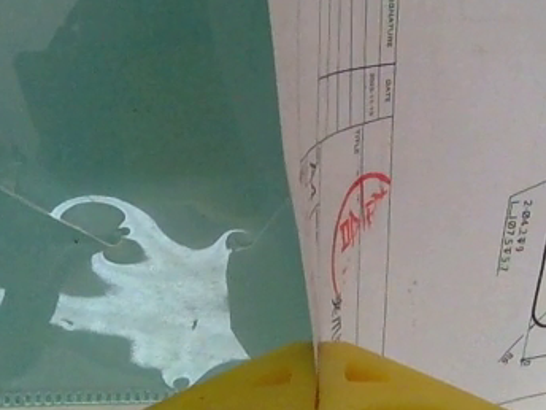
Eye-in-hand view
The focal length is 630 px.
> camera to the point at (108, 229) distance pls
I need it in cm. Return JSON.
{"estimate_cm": 13}
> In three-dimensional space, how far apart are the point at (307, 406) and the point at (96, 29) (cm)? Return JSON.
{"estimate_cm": 7}
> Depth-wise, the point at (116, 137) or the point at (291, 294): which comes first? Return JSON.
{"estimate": "point at (116, 137)"}
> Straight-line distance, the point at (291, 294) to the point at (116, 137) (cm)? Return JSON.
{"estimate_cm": 5}
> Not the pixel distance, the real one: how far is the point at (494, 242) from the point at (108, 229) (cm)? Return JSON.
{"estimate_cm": 9}
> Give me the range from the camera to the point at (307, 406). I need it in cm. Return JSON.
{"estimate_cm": 7}
